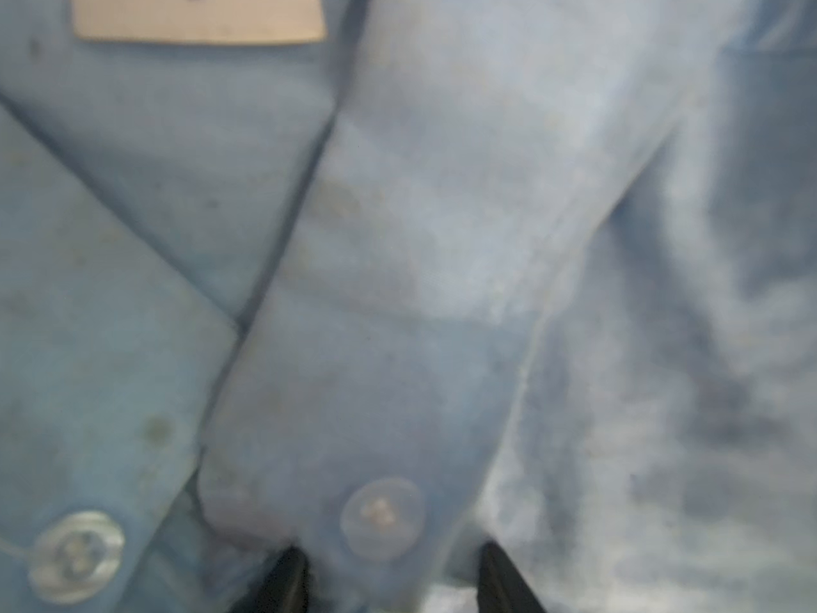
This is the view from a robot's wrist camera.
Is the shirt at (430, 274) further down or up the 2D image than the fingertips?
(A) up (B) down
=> (A) up
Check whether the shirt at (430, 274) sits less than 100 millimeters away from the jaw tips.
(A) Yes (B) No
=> (A) Yes
